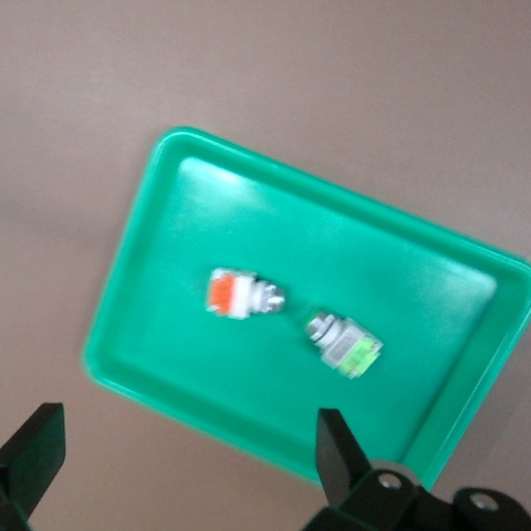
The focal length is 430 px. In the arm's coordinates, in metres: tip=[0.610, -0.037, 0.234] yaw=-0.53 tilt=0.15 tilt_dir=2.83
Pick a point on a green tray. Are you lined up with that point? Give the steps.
Green tray: pixel (194, 211)
Going straight down, the gripper lands at: (241, 313)
Gap right in the picture ≈ -0.044 m
Gap up in the picture ≈ 0.088 m
Picture right, in the arm's axes = (cos(yaw), sin(yaw)) = (cos(-0.53), sin(-0.53)) = (0.863, -0.506)
Picture up, in the arm's axes = (-sin(yaw), cos(yaw)) = (0.506, 0.863)
Move = gap right × picture right + gap up × picture up = -0.044 × (0.863, -0.506) + 0.088 × (0.506, 0.863) = (0.007, 0.098) m
New position = tip + move = (0.610, -0.037) + (0.007, 0.098) = (0.617, 0.061) m
Distance to move = √(0.007² + 0.098²) = 0.098 m
Lined up (within 0.02 m)? 0.098 ≥ 0.02, so no
